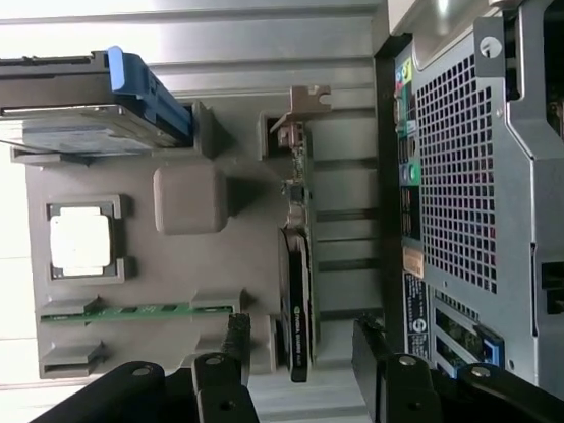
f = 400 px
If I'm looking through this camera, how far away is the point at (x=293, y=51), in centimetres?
~30.7 cm
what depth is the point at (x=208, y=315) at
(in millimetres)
~286 mm
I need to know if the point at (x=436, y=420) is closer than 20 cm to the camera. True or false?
true
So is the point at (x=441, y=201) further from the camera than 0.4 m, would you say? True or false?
false
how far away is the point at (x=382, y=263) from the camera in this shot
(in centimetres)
~30.2 cm
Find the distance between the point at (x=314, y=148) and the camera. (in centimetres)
~31.1 cm
